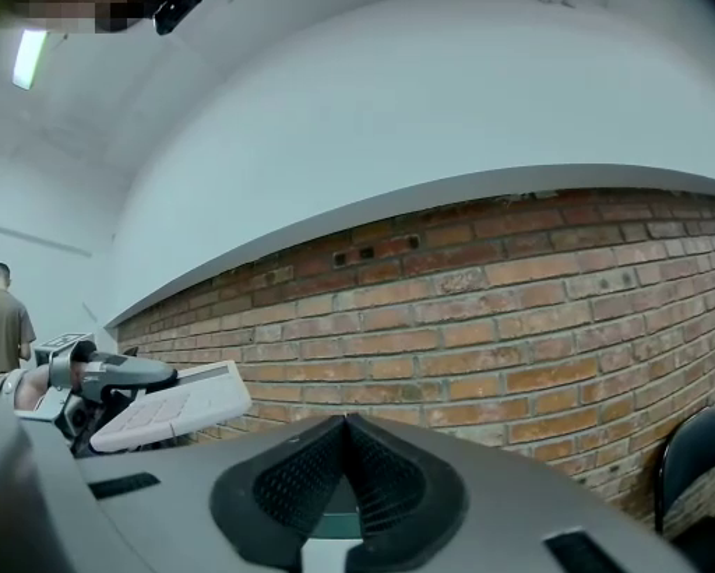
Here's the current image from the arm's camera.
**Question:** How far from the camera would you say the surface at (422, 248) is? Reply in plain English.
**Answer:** The distance between the lens and the surface at (422, 248) is 0.508 m.

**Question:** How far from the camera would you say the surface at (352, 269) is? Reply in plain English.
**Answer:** The distance between the lens and the surface at (352, 269) is 0.561 m.

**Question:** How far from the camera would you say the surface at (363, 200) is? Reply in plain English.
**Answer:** The distance between the lens and the surface at (363, 200) is 0.432 m.

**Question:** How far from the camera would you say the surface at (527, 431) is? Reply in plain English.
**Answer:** The distance between the lens and the surface at (527, 431) is 0.323 m.

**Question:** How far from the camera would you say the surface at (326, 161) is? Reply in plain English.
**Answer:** The distance between the lens and the surface at (326, 161) is 0.481 m.

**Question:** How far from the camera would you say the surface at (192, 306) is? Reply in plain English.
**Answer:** The distance between the lens and the surface at (192, 306) is 0.809 m.

